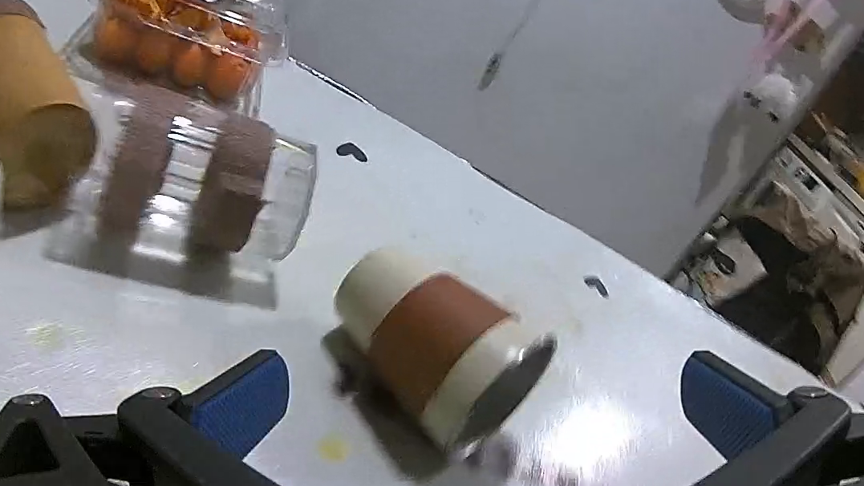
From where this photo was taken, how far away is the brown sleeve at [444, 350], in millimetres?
It's 274 mm away.
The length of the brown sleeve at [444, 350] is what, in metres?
Roughly 0.064 m at its longest.
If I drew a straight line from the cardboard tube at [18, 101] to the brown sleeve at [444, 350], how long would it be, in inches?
It comes to 9.6 in.
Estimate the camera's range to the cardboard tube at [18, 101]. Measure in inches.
The depth is 8.7 in.
